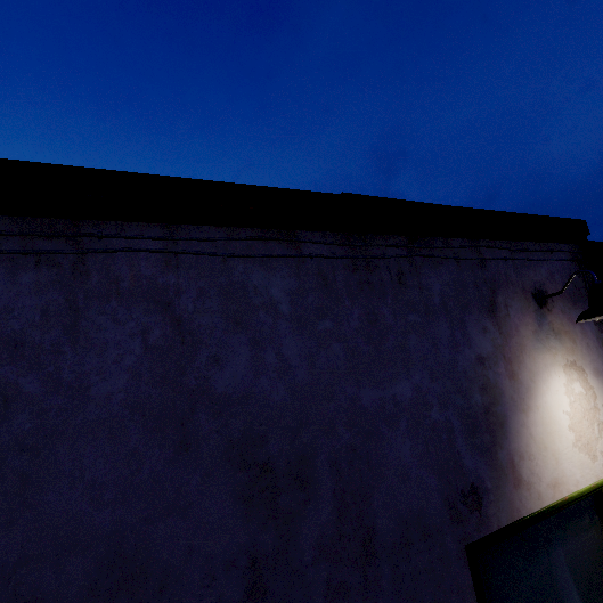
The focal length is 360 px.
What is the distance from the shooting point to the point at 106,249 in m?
2.02

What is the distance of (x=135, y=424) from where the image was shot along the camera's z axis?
6.07 ft

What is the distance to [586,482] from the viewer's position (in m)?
2.91

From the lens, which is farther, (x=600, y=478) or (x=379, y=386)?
(x=600, y=478)

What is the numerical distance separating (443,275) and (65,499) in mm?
2798

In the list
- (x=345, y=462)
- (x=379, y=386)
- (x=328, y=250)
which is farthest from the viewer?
(x=328, y=250)

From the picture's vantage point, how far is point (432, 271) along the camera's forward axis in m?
2.92

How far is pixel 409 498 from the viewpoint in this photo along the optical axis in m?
2.28

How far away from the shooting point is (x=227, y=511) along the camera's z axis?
188cm

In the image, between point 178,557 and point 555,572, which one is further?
point 555,572

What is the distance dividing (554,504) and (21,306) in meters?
3.76

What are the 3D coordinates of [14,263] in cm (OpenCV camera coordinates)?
(-138, -18, 187)

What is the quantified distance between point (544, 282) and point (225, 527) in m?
3.48

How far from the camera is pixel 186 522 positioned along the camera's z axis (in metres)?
1.80

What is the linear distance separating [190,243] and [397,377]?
1614mm

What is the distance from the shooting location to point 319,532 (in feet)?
6.62

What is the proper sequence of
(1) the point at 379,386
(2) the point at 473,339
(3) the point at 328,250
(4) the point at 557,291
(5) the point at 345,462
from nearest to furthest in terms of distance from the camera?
(5) the point at 345,462, (1) the point at 379,386, (3) the point at 328,250, (2) the point at 473,339, (4) the point at 557,291

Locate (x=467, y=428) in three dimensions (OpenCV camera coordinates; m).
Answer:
(1.24, 0.94, 2.61)

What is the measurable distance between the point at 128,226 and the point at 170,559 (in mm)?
1719

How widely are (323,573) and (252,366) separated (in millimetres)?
1205

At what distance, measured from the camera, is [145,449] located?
1.83 metres

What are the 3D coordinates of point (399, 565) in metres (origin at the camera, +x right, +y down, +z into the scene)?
(0.60, 1.60, 2.13)

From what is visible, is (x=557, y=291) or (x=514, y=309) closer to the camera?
(x=514, y=309)
